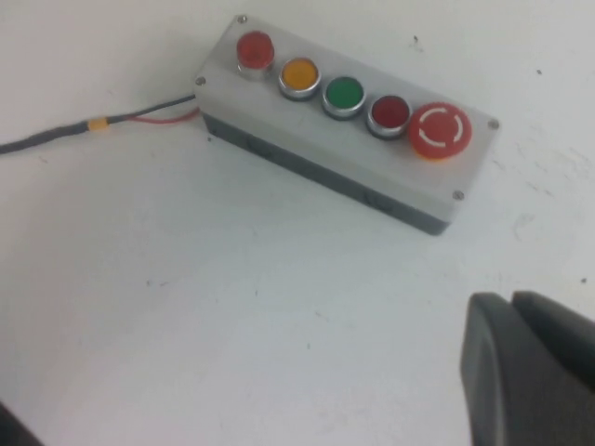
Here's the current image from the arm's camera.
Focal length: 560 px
How far from the camera would you say the spot at column 81, row 294 is? Use centimeters. Format: JSON Answer: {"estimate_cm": 41}
i need the depth for the spot at column 389, row 410
Use centimeters. Format: JSON Answer: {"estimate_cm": 38}
what is distance of the spot at column 258, row 334 to the camera
Use centimeters. Format: JSON Answer: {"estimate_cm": 40}
How far does the camera sit from the spot at column 39, row 425? Use centimeters. Format: JSON Answer: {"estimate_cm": 38}
